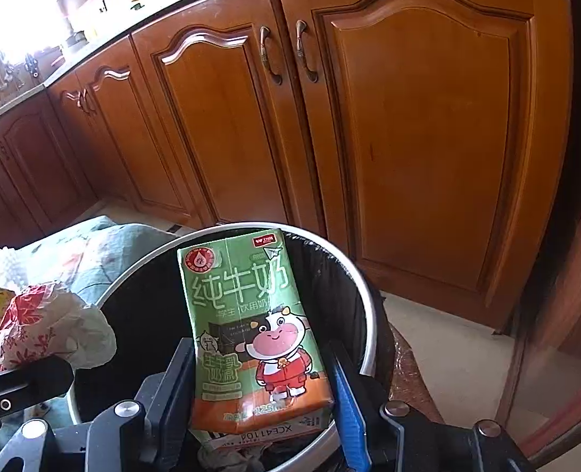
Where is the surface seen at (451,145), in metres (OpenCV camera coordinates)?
(0.241, -0.137, 0.432)

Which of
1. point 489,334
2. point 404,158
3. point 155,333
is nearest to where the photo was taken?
point 155,333

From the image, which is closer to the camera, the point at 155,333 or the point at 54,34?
the point at 155,333

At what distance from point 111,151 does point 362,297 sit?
45.50 inches

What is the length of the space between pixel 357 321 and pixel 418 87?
14.53 inches

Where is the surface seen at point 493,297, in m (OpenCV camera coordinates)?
(0.395, 0.108, 0.538)

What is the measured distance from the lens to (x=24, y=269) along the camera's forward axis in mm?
264

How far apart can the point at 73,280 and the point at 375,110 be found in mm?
467

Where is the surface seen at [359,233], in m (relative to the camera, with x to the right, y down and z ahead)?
(0.140, -0.006, 0.655)

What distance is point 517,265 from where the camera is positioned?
1.539ft

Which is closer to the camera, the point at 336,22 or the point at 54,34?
the point at 336,22

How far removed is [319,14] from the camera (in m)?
0.408

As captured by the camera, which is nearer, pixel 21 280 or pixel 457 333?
pixel 21 280

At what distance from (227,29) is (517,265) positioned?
65.5 centimetres

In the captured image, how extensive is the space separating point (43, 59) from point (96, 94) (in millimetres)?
956

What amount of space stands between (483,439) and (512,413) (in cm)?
58.3

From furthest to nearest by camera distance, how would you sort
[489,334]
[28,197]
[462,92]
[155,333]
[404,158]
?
[28,197] → [489,334] → [404,158] → [462,92] → [155,333]

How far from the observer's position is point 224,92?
60.6 centimetres

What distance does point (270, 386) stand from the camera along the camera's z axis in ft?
0.306

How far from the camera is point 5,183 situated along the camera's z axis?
1.019 m

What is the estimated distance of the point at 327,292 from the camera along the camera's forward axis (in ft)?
0.750

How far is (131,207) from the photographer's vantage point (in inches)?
49.25

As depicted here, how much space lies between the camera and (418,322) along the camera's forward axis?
25.91 inches
